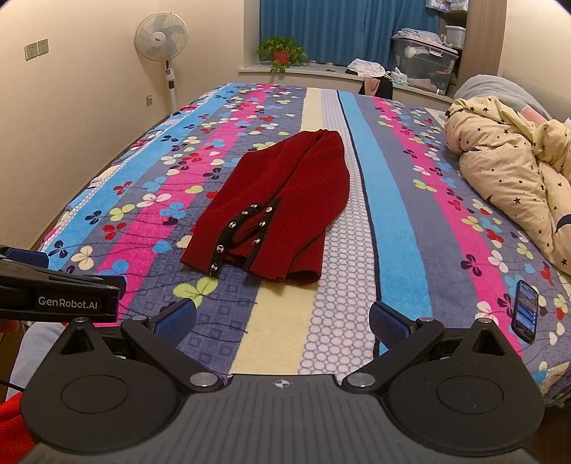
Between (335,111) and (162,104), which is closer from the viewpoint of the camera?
(335,111)

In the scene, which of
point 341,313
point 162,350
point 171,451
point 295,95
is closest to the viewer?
point 171,451

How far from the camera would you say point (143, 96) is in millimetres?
1743

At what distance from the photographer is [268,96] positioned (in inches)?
51.18

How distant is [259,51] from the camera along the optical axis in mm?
1880

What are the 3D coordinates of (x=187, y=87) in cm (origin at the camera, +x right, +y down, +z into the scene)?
(-81.3, -129.9, 192.0)

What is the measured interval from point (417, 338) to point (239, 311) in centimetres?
35.6

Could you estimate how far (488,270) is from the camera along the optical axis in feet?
1.530

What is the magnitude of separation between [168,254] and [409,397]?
0.483 m

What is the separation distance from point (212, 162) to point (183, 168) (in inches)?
3.31

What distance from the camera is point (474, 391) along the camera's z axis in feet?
0.143

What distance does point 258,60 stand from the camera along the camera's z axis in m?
1.997

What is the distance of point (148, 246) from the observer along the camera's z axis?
47.5 cm

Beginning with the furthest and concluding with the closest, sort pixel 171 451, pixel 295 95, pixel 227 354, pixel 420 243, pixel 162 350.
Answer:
pixel 295 95, pixel 420 243, pixel 227 354, pixel 162 350, pixel 171 451

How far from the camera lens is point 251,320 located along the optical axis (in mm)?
395

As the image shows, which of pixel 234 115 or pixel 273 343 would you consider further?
pixel 234 115

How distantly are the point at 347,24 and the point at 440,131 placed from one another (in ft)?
5.499

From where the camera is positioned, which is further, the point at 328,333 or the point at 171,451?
the point at 328,333

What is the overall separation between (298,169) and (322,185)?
0.084 meters

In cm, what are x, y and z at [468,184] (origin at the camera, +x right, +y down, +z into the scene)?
(65.8, -19.4, 76.5)

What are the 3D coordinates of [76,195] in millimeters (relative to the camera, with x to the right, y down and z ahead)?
(-1299, -278, 1302)

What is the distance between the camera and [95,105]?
126.4 centimetres

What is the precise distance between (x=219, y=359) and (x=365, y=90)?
7.001 feet
